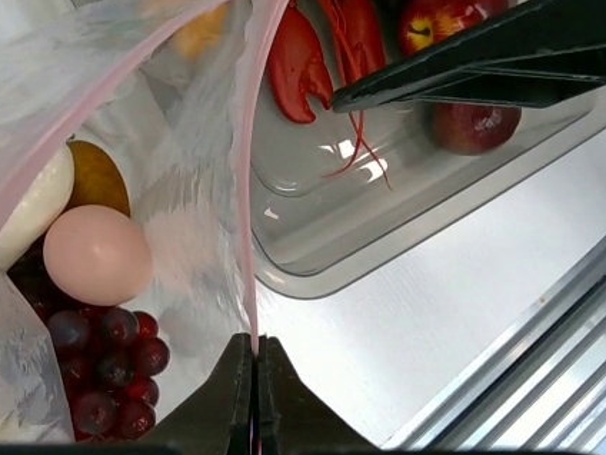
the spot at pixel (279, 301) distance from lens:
0.41 m
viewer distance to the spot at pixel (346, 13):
0.42 m
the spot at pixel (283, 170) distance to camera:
0.42 m
